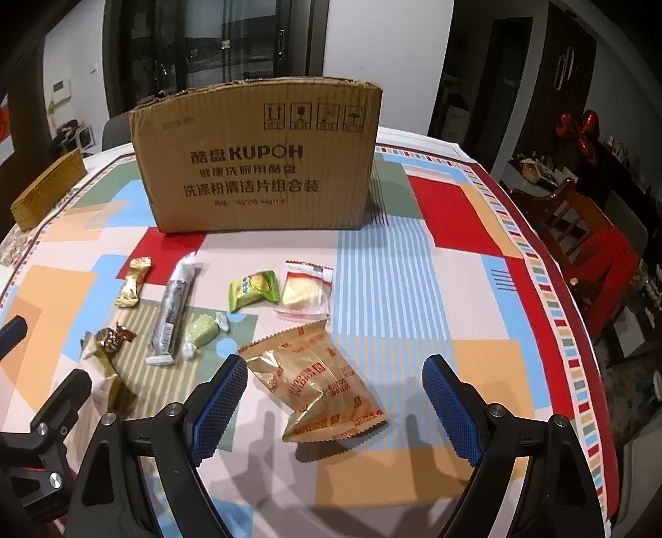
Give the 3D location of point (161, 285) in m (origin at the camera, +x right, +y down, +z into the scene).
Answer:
(-0.168, 0.000, 0.206)

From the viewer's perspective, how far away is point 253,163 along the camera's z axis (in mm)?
198

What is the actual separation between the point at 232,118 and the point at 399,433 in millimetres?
266

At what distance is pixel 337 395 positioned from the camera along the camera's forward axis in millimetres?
128

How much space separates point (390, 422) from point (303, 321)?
0.100m

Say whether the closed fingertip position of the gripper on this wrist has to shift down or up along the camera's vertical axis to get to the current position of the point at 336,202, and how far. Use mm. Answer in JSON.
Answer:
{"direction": "up", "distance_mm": 116}

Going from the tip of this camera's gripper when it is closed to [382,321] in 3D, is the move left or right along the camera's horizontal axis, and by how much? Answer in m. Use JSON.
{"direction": "right", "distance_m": 0.038}

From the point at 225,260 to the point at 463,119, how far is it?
3612mm

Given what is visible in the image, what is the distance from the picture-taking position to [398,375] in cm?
17.3

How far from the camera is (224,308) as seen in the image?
0.198 metres

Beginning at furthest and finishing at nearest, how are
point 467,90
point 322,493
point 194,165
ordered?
point 467,90 > point 194,165 > point 322,493

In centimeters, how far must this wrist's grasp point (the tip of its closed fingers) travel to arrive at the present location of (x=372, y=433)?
6.7

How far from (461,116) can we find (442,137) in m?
0.427

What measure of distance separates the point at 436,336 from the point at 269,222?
0.192 m

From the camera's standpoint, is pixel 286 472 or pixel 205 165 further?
pixel 205 165

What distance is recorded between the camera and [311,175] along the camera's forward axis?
213 mm

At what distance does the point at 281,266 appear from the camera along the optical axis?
0.233m

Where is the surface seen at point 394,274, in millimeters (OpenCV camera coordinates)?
(56, -10, 236)

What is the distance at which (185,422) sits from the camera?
63 millimetres

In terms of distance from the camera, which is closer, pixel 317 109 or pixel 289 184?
pixel 317 109

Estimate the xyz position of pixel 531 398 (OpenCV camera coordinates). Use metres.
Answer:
(0.172, 0.099, 0.158)

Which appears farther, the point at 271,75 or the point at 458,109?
the point at 458,109

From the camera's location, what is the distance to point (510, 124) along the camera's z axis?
5.498ft

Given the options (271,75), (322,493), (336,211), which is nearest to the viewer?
(322,493)

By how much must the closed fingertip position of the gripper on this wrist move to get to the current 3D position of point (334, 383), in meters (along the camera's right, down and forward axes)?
(-0.001, 0.017, 0.003)

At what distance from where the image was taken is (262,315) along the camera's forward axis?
19.7 cm

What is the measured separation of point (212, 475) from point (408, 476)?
126 mm
